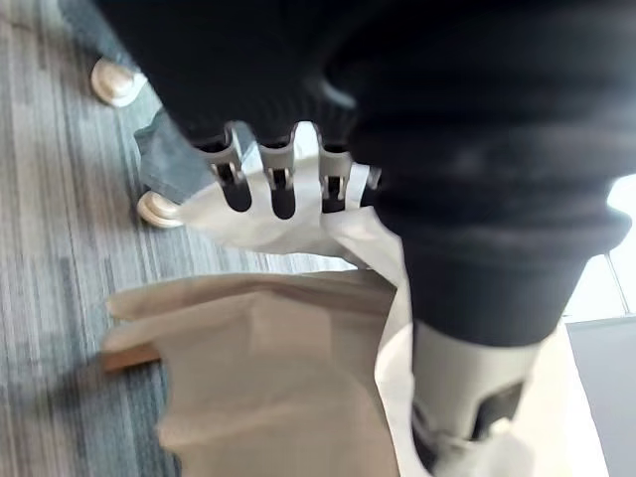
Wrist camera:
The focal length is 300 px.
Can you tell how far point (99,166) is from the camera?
Roughly 23.6 in from the viewpoint.
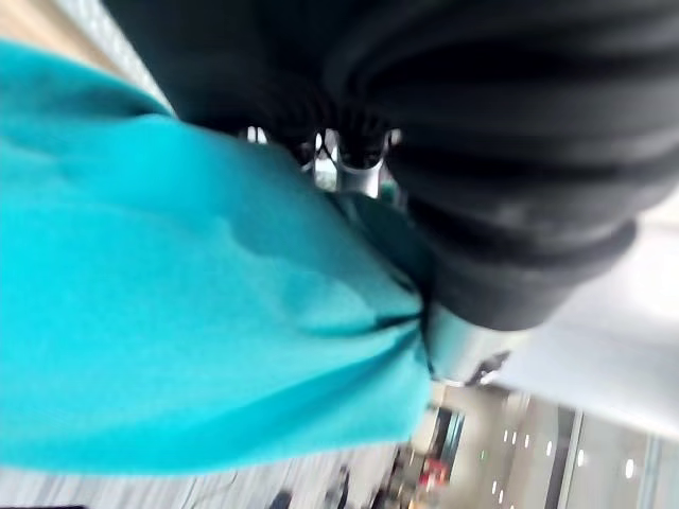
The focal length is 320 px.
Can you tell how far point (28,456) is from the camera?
Roughly 3.0 in from the viewpoint.
